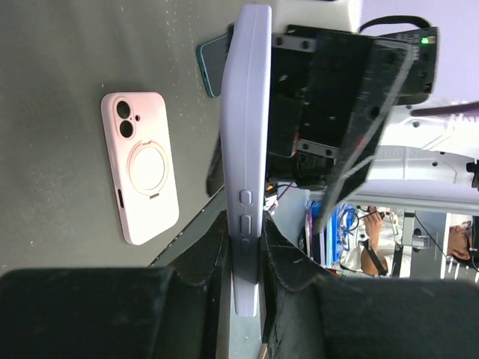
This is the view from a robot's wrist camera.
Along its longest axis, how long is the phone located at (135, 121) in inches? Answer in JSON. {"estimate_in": 5.9}
